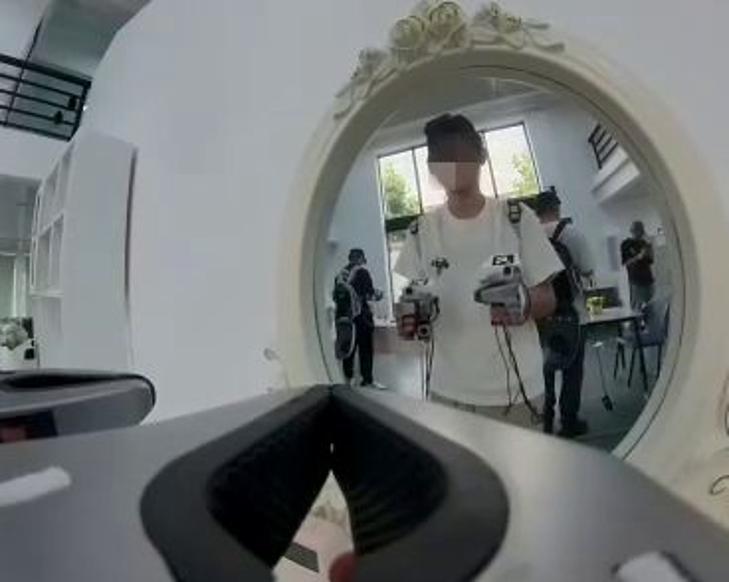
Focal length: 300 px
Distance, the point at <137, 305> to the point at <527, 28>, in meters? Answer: Around 1.27 meters, point to point.
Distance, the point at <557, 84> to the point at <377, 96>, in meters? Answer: Around 0.23 meters, point to point.
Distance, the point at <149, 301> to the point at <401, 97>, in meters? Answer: Around 0.95 meters, point to point.
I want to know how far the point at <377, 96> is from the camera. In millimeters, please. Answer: 344 millimeters.
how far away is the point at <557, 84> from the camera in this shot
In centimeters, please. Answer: 27 centimeters or so.
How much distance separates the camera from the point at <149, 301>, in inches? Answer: Roughly 33 inches from the viewpoint.
